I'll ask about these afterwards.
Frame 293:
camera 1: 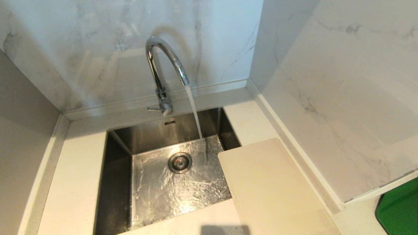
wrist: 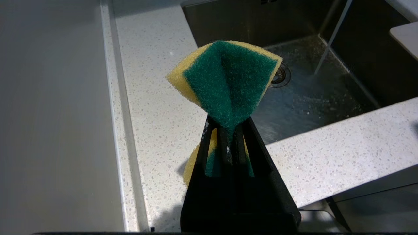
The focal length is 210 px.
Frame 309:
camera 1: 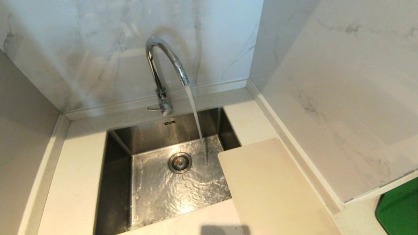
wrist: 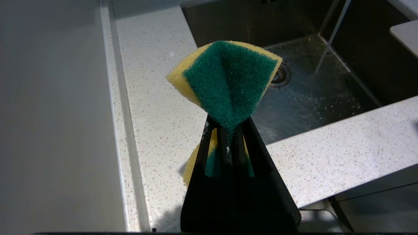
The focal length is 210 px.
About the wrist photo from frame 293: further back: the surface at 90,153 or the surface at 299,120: the surface at 299,120
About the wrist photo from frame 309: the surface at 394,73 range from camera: 56 cm
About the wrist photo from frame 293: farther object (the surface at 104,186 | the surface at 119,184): the surface at 119,184
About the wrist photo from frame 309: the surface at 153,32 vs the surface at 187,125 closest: the surface at 187,125
